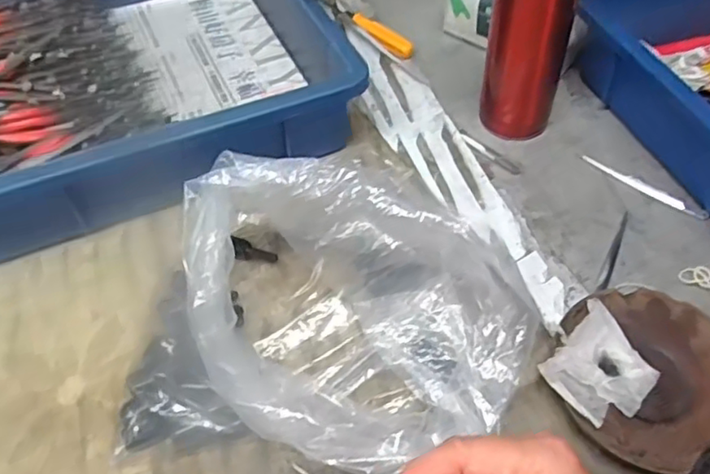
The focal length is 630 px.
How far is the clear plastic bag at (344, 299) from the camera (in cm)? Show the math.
Edge pixels: (188, 315), (539, 315)
Actual span ≈ 20.1 cm
Span in pixels = 539 − 188 = 351 px
Depth = focal length × actual span ÷ span in pixels = 630 × 20.1 ÷ 351 = 36.1 cm
